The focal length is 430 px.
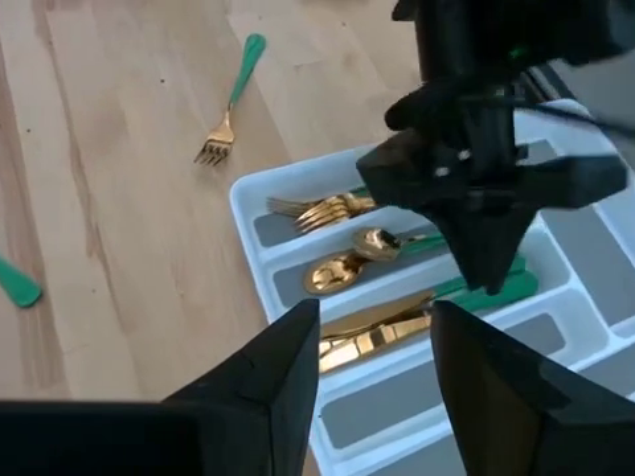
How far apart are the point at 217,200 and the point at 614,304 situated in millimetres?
393

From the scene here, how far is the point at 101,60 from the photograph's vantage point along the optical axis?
1.515ft

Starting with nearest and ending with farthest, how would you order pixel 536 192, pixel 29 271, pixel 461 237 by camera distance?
pixel 536 192
pixel 461 237
pixel 29 271

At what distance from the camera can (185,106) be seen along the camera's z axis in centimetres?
44.8

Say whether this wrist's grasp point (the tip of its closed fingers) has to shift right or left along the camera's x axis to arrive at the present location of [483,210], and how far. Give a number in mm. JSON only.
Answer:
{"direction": "right", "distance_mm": 86}

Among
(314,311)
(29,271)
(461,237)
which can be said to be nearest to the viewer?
(314,311)

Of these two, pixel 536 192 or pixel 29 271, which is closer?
pixel 536 192

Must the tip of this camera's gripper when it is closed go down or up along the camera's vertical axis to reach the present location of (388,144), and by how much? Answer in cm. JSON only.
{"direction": "up", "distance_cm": 7.4}

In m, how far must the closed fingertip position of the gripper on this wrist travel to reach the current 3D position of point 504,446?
0.046

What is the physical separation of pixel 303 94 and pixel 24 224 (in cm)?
29.4

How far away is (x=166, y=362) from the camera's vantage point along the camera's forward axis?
34.1 cm

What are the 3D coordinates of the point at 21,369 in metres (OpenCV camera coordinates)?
(-0.222, 0.099, 0.329)

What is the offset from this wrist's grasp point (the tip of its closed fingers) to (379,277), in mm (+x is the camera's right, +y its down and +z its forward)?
(39, 16, 270)

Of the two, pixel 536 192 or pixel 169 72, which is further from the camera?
pixel 169 72

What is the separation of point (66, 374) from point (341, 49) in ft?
1.420

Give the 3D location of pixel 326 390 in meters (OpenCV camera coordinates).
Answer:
(0.007, 0.120, 0.335)

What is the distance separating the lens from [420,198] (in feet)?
0.809

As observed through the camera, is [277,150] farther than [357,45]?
No

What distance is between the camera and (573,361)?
1.136 feet

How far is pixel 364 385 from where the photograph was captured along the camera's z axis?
34.3 centimetres

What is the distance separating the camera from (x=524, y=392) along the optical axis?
6.2cm

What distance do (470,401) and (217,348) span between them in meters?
0.296

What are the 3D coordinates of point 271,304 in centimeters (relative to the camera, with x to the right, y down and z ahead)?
(-3.6, 5.4, 34.7)

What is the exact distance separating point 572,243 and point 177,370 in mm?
389

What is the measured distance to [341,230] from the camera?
0.374m

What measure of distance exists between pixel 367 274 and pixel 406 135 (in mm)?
161

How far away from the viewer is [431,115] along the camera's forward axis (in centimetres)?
24.4
